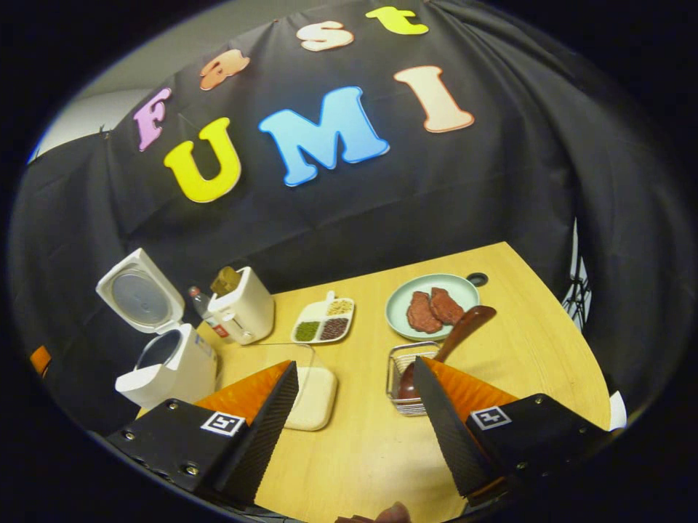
is the small bottle @ x=201, y=301 further away than 50 in from cam
(Y/N)
Answer:
N
How distant is pixel x=485, y=254 from the small bottle @ x=201, y=301?
Answer:
29.9 in or so.
what depth is the wooden spoon @ x=459, y=334 at
Answer:
Roughly 7.3 in from the viewpoint.
Which object lies further away from the lens, pixel x=168, y=204 or the wooden table @ x=539, y=349?
Answer:
My answer is pixel x=168, y=204.
What depth would a depth sensor at the camera report for the white toaster @ x=241, y=309?
Answer:
It's about 20.1 in away.
Is pixel x=476, y=187 nearer to the camera than pixel x=524, y=362, or the other way round?
Answer:
pixel x=524, y=362
Between the wooden table @ x=539, y=349 and the wooden spoon @ x=459, y=334, what's the distance?
Answer:
9.0 in or so.
Is pixel x=314, y=329 less than 30 in away from where the picture was taken? (Y/N)
Answer:
Y
